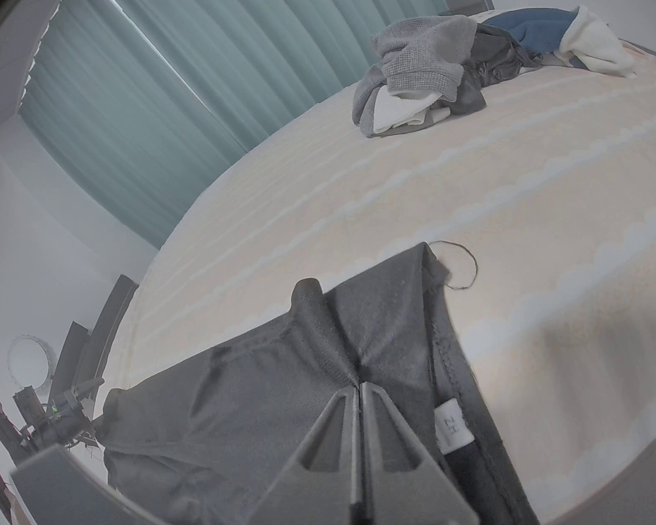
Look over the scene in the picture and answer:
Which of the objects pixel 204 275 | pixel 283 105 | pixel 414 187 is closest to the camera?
pixel 414 187

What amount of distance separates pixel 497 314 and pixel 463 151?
159 mm

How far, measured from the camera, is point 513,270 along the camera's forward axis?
91 millimetres

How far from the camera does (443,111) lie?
211mm

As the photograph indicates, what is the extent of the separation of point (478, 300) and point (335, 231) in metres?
0.134

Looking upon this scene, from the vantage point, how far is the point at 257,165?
67.8 cm

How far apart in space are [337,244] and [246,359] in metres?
0.119

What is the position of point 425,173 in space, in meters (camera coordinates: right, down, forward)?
(0.086, -0.082, 0.177)

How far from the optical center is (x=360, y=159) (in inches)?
10.37

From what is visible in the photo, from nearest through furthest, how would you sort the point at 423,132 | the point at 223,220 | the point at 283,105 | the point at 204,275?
the point at 423,132, the point at 204,275, the point at 223,220, the point at 283,105

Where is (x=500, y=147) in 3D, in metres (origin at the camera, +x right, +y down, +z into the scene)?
(0.149, -0.106, 0.143)

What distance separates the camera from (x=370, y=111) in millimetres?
279

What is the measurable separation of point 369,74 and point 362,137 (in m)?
0.119

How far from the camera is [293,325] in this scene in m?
0.141

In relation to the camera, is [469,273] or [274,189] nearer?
[469,273]

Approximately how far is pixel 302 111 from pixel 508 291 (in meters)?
1.559

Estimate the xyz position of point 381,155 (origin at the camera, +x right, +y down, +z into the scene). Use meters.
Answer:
(0.061, -0.129, 0.241)

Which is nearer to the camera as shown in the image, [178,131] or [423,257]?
[423,257]

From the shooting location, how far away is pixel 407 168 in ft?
0.638

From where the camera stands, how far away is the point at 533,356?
2.53 inches

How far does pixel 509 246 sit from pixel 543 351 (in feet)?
0.201

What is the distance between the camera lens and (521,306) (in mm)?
79

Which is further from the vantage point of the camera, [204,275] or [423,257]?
[204,275]
